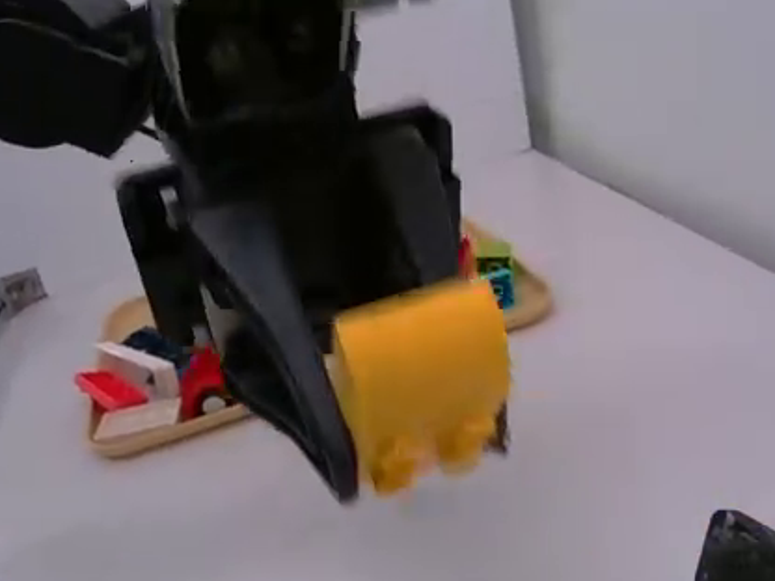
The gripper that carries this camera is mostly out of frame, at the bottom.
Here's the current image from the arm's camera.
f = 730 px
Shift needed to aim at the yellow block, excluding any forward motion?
Move 0.5 inches right and 0.0 inches up.
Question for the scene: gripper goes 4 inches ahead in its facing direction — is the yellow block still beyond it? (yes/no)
No.
